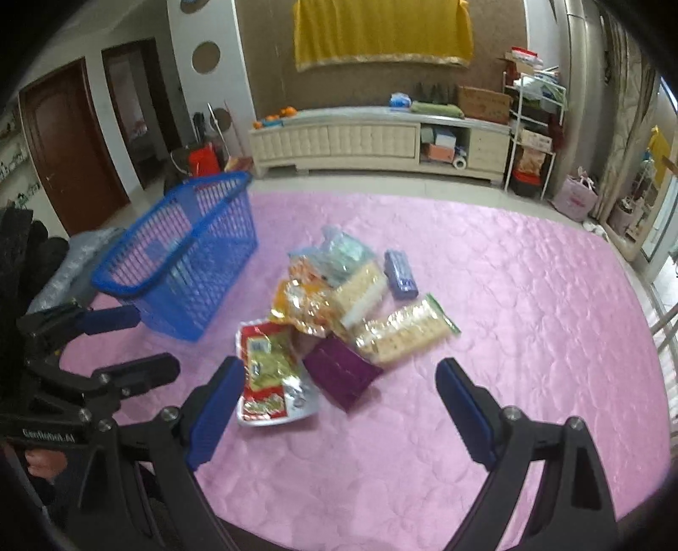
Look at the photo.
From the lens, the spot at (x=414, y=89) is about 130.9 centimetres away.
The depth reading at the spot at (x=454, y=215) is 43.9 centimetres.
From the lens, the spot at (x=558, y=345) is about 24.4 centimetres away.
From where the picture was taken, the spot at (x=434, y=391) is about 23.9 centimetres away.
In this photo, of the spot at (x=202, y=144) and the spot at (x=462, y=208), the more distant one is the spot at (x=202, y=144).
